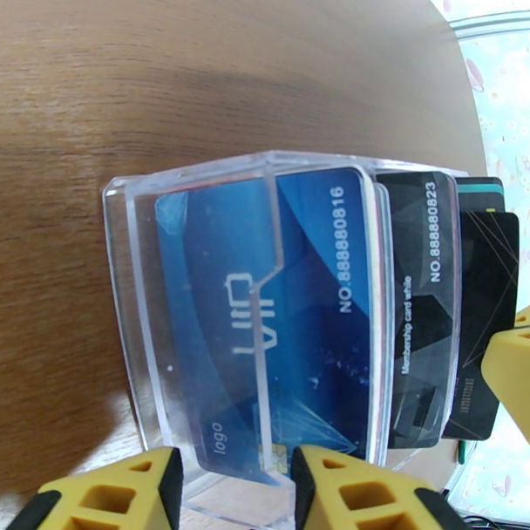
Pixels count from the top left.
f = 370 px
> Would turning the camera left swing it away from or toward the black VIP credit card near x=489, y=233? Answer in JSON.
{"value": "away from"}
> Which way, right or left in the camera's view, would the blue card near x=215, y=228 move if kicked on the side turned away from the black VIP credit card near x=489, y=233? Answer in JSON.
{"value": "right"}
